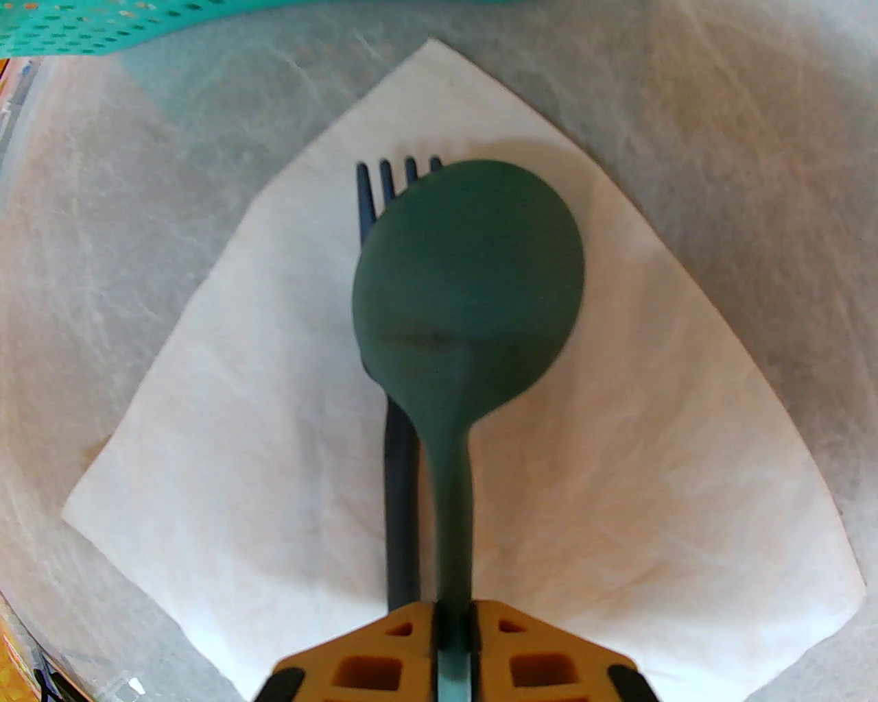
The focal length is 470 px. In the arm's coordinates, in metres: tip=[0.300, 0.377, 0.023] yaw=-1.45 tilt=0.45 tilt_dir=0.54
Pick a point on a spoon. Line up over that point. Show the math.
Spoon: pixel (466, 288)
Spot straight below the gripper: (456, 606)
Error right in the picture ≈ 0.004 m
Error up in the picture ≈ 0.064 m
Picture right, in the arm's axes = (cos(yaw), sin(yaw)) = (cos(-1.45), sin(-1.45)) = (0.121, -0.993)
Picture up, in the arm's axes = (-sin(yaw), cos(yaw)) = (0.993, 0.121)
Move = error right * picture right + error up * picture up = 0.004 * (0.121, -0.993) + 0.064 * (0.993, 0.121) = (0.064, 0.004) m
Target = tip + move = (0.300, 0.377) + (0.064, 0.004) = (0.364, 0.381) m
Distance to move = sqrt(0.064^2 + 0.004^2) = 0.064 m
Lined up before moving (within 0.02 m)? 0.064 >= 0.02, so no
